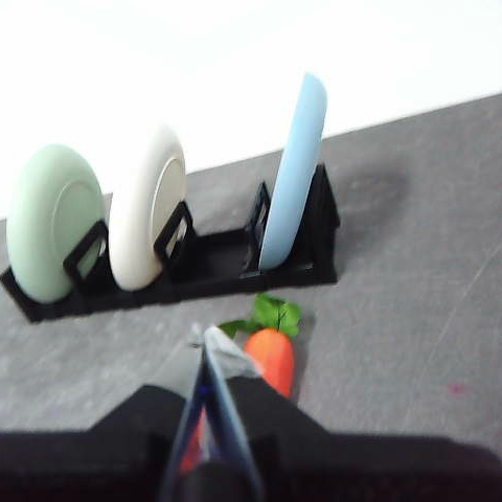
Q1. Along its longest axis, how long is the plate at (58, 199) (inches)?
A1. 7.0

Q2. camera to the plate at (58, 199) distance pls
(in inches)
A2. 21.7

